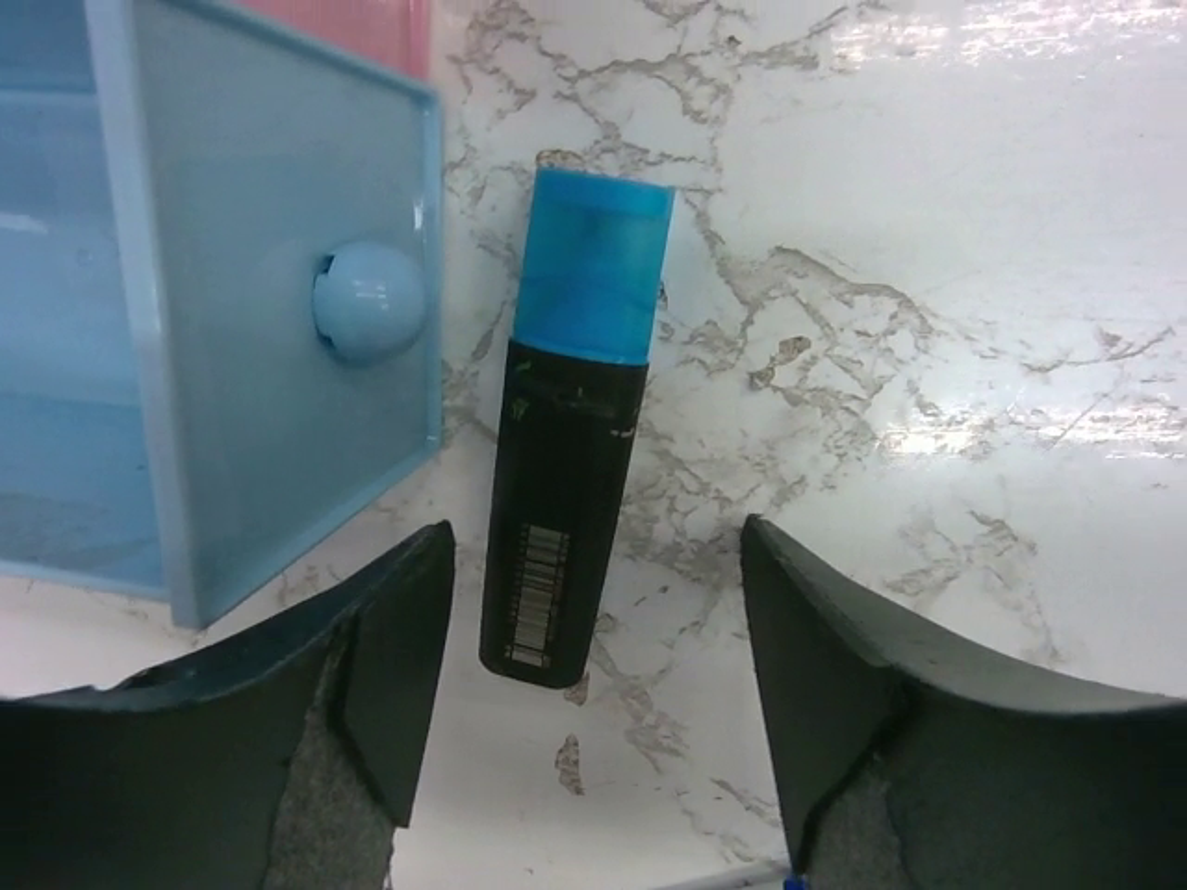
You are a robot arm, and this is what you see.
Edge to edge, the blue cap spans 2.5 cm.
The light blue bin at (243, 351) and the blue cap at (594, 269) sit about 6.1 cm from each other.
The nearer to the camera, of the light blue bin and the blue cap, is the light blue bin.
